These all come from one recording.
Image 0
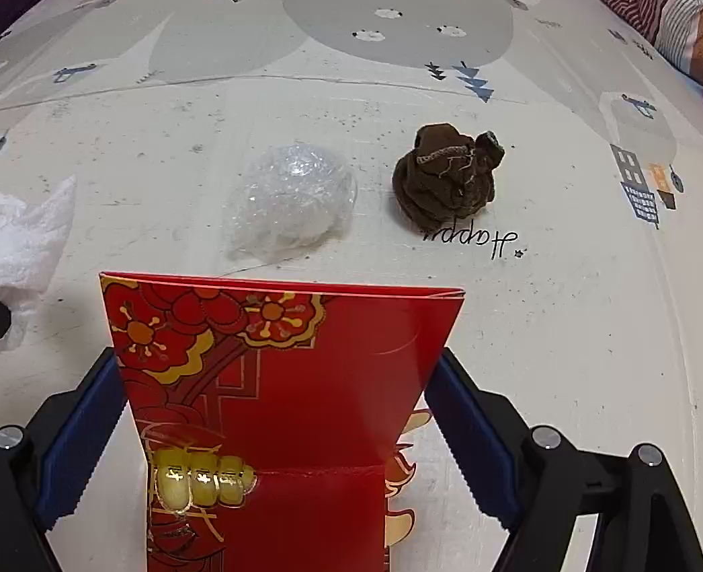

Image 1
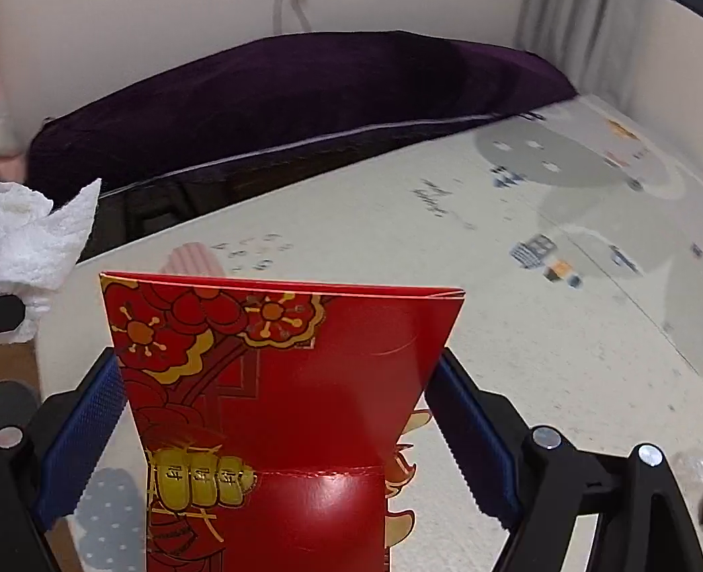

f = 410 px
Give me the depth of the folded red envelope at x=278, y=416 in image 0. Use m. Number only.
0.118
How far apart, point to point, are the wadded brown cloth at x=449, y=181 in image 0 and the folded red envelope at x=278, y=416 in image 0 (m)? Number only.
0.211
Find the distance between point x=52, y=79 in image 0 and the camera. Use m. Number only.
0.415
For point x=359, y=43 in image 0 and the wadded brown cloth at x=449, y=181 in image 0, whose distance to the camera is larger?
point x=359, y=43 in image 0
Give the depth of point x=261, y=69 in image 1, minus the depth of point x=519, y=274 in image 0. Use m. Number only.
0.452
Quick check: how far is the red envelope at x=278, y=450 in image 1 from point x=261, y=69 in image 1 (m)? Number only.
0.815
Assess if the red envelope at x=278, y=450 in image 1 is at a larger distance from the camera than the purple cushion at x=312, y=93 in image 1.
No.
